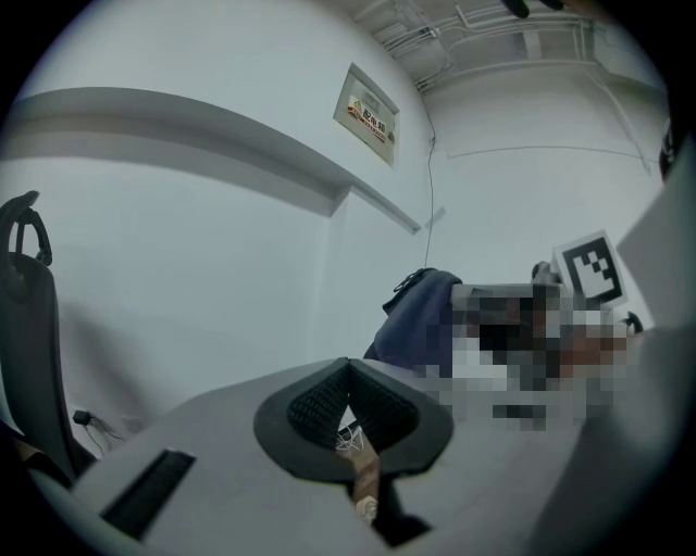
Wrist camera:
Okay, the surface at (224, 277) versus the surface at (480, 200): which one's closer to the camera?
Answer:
surface at (224, 277)
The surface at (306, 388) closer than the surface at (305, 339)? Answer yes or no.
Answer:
Yes
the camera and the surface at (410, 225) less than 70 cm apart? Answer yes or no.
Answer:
No
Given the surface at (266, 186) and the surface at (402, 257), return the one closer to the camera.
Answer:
surface at (266, 186)
